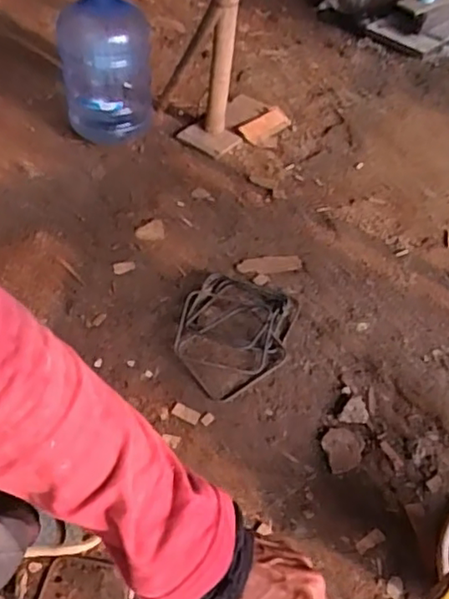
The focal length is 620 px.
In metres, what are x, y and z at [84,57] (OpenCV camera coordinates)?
(-0.483, -0.836, 2.212)

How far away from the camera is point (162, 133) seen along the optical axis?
2.313 meters

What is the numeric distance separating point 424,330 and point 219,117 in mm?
1046

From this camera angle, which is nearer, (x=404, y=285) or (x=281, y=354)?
(x=281, y=354)

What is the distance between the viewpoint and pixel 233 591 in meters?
0.404

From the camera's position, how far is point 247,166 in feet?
7.121

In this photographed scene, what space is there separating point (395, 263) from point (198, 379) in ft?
2.272

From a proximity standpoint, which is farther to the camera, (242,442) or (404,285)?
(404,285)

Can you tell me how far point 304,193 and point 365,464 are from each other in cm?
95.2

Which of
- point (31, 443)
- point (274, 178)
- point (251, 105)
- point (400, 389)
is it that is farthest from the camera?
point (251, 105)

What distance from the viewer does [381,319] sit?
1644mm

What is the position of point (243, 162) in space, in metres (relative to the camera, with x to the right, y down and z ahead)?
(0.067, -0.472, 2.188)

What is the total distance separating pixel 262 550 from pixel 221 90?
185.7 cm

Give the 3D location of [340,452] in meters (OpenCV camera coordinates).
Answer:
(0.266, 0.349, 1.410)

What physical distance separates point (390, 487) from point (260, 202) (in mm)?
988

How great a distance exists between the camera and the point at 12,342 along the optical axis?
1.067 feet

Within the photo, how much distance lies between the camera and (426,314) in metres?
1.661

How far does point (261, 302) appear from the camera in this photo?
1665 millimetres

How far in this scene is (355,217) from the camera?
195.1 cm

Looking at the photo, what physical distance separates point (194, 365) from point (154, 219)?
0.587 metres

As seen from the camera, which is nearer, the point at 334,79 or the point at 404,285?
the point at 404,285

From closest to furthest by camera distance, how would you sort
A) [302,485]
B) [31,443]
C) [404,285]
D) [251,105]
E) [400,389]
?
[31,443] → [302,485] → [400,389] → [404,285] → [251,105]

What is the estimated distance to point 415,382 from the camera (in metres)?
1.516
